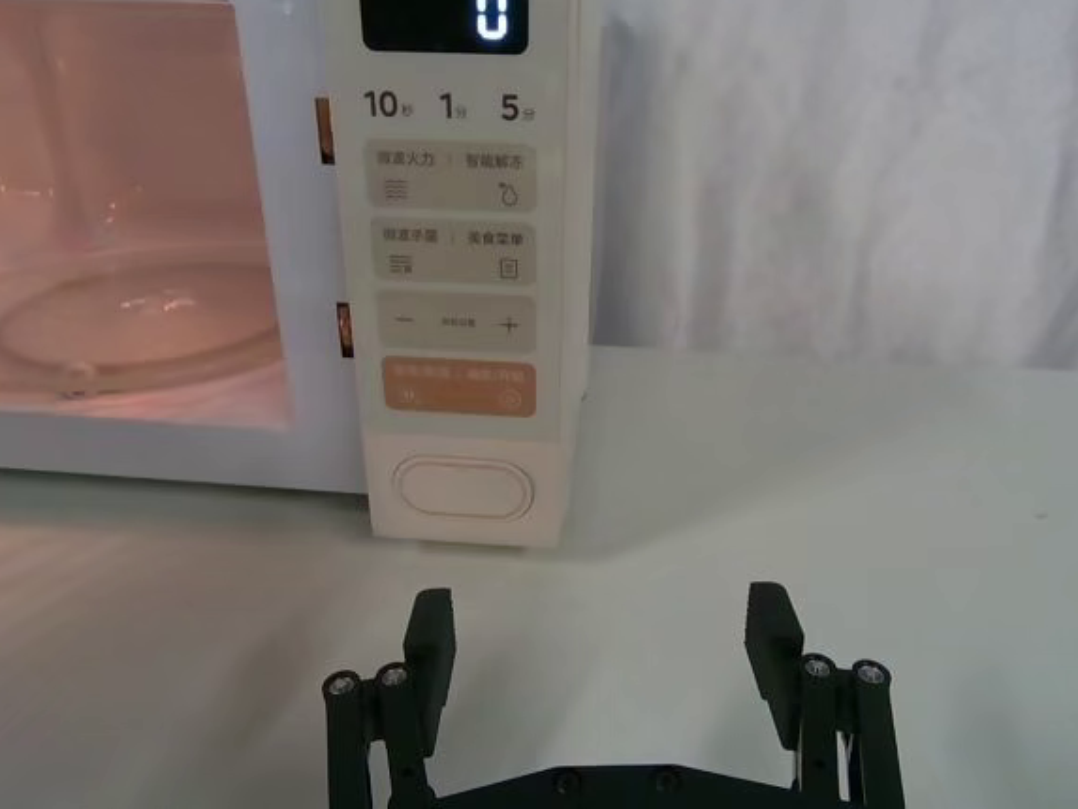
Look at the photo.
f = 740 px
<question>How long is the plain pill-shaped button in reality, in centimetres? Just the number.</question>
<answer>5.8</answer>
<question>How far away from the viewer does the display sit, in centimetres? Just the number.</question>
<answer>22.8</answer>
